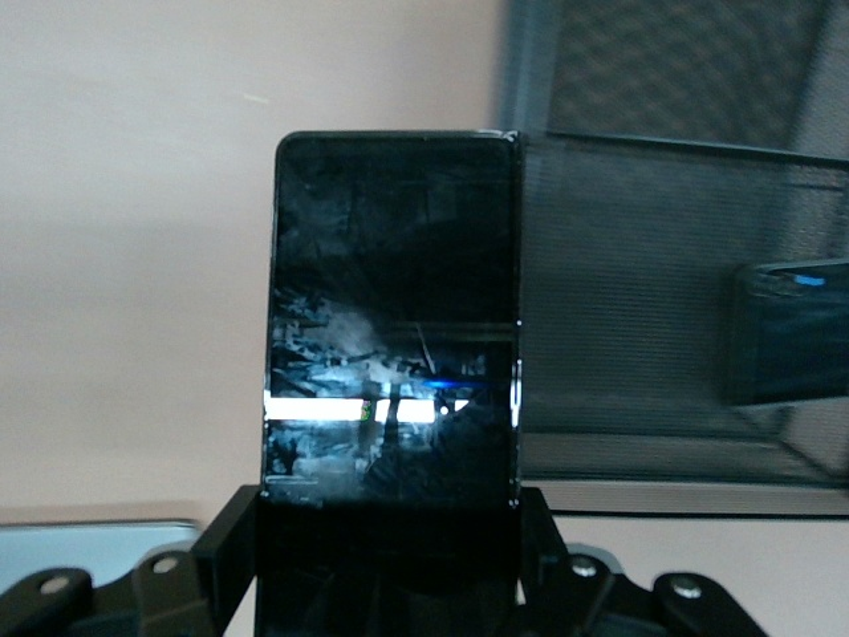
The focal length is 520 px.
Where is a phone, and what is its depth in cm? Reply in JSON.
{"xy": [393, 352], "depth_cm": 14.0}
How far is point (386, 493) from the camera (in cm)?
13.6
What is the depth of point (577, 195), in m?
0.386
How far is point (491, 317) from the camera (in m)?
0.140
